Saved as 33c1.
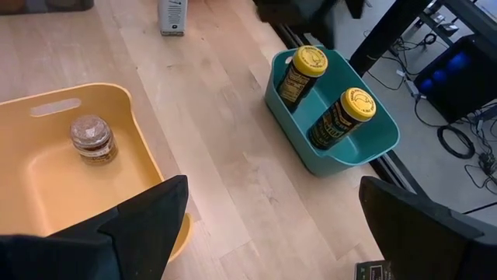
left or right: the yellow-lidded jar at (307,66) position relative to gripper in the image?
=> Right.
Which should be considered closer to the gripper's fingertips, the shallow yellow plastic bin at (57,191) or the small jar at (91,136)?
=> The small jar.
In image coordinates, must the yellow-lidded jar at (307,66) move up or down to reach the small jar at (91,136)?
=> Down.
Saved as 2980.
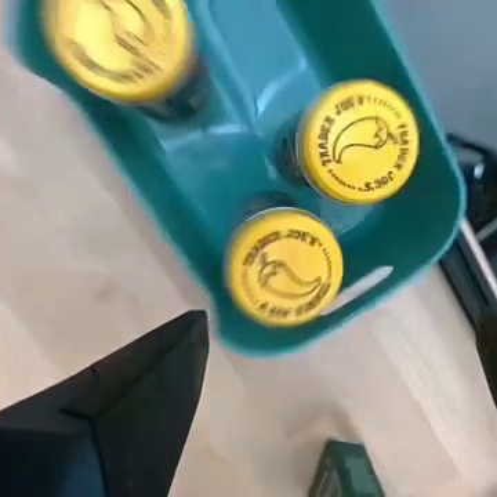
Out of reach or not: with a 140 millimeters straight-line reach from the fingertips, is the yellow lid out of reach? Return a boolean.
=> False
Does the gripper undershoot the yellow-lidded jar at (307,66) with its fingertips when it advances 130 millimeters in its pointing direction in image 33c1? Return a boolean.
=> True
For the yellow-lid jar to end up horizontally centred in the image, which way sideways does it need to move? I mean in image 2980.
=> Left.
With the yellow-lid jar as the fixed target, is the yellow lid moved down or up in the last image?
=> Up.
